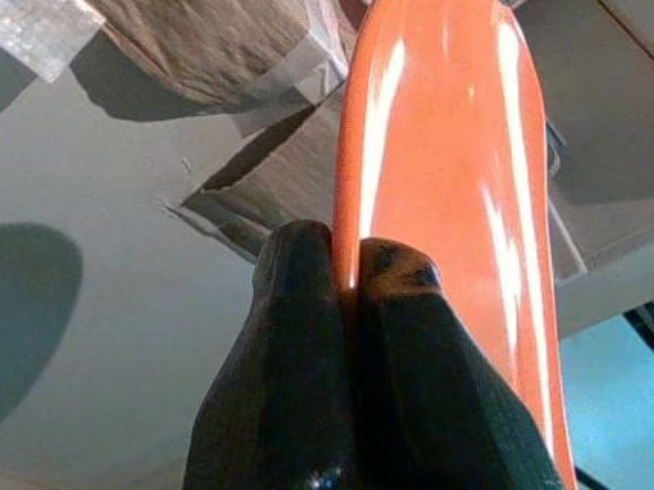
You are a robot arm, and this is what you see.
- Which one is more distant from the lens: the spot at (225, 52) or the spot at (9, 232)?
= spot at (9, 232)
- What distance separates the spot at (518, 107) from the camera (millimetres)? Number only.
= 205
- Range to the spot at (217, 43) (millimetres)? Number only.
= 380
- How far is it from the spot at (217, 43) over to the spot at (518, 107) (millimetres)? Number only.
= 234
